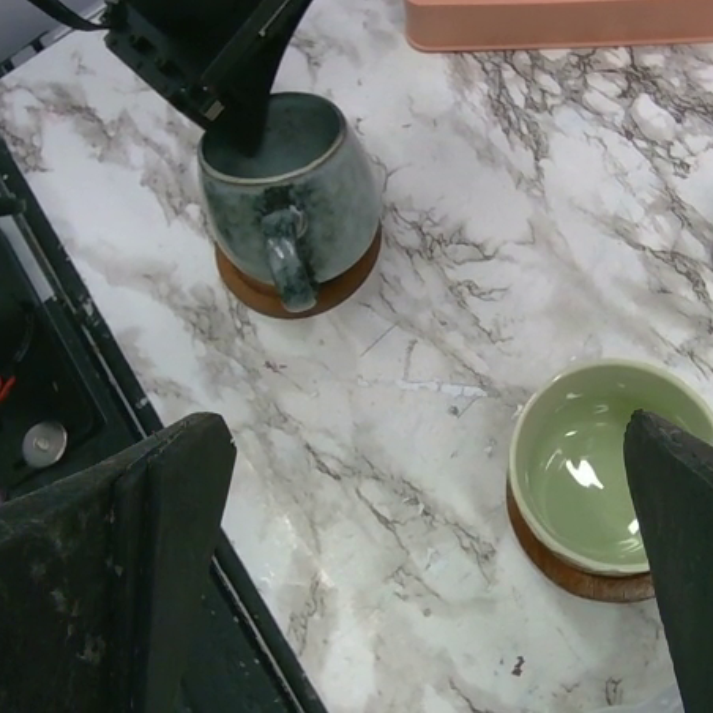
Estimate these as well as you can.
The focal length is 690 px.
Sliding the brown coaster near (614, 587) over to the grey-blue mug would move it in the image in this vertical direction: up.
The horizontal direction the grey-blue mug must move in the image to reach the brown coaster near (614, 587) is right.
